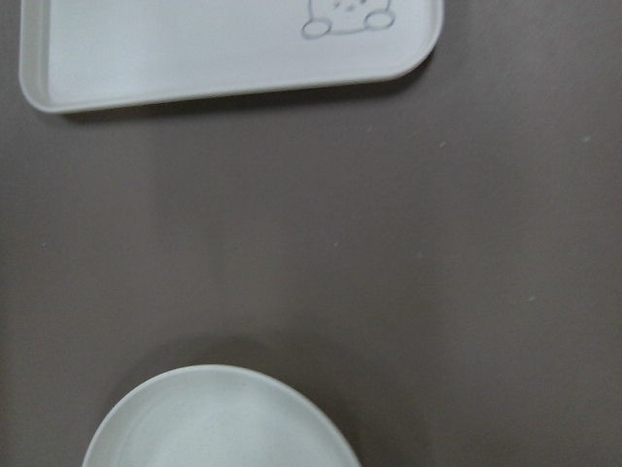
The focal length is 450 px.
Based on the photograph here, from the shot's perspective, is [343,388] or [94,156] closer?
[343,388]

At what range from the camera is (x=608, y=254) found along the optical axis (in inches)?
9.91

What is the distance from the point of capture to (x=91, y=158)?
0.338 metres

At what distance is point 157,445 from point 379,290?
182 mm

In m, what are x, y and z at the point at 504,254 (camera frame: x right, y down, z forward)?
(0.114, 0.013, 0.265)

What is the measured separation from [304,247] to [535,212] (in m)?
0.141

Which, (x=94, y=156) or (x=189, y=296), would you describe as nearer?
(x=189, y=296)

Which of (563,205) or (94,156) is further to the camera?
(94,156)

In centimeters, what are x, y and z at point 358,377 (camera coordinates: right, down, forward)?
(2.9, 9.2, 28.2)

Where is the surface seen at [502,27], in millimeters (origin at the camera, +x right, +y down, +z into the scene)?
(115, -124, 271)

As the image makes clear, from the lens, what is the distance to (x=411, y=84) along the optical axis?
0.929ft

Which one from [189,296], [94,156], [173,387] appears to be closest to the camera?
[173,387]

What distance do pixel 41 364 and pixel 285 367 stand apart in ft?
0.635

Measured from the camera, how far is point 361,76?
0.283 m

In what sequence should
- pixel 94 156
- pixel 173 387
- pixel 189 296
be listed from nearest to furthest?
1. pixel 173 387
2. pixel 189 296
3. pixel 94 156

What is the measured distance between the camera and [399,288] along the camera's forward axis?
27.9cm

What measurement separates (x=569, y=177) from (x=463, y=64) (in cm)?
9.2

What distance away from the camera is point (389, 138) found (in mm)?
285

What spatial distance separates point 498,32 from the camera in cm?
27.2

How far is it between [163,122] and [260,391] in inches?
7.83

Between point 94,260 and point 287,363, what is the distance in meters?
0.163

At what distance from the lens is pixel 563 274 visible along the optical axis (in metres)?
0.257

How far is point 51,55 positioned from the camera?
0.348m
